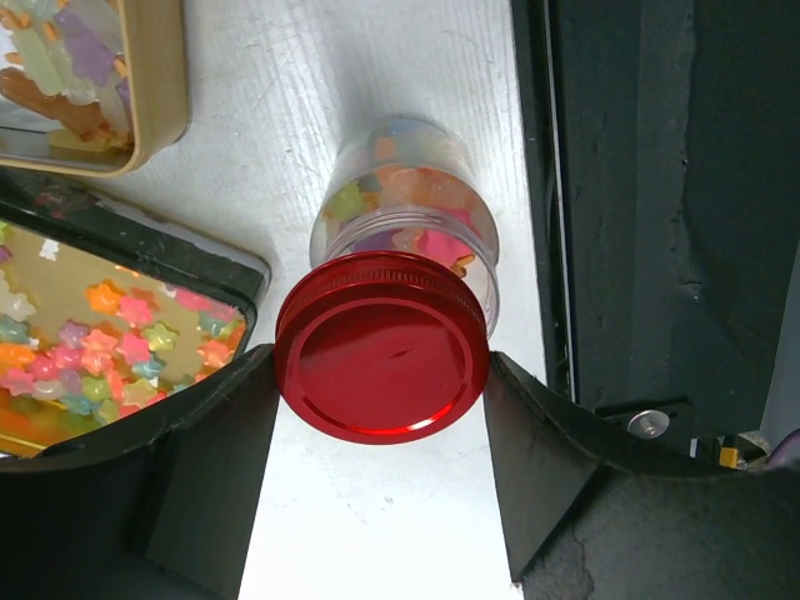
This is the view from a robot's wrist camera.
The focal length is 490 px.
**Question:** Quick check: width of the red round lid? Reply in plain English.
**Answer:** 5.8 cm, roughly.

